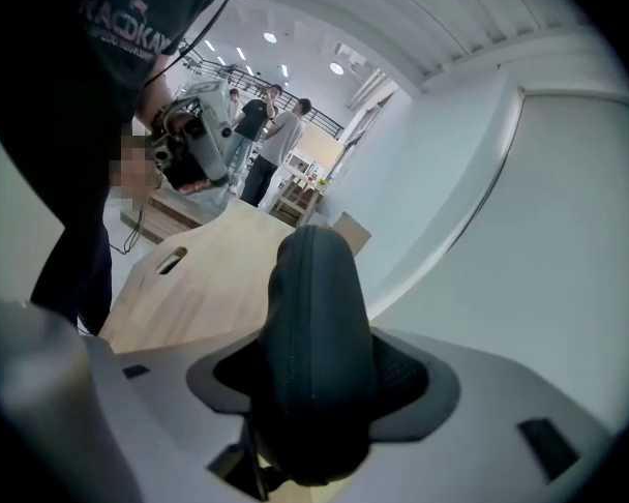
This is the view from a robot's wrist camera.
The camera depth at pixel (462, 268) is 52.3 centimetres.
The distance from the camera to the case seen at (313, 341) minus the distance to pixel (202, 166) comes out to -7.3 centimetres.
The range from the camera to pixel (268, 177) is 161.2 centimetres.
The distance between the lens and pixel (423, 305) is 61.6 centimetres.
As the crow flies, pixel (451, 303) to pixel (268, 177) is 187.7 centimetres.
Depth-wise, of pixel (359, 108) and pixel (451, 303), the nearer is pixel (451, 303).
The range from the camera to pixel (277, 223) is 92.4 centimetres.
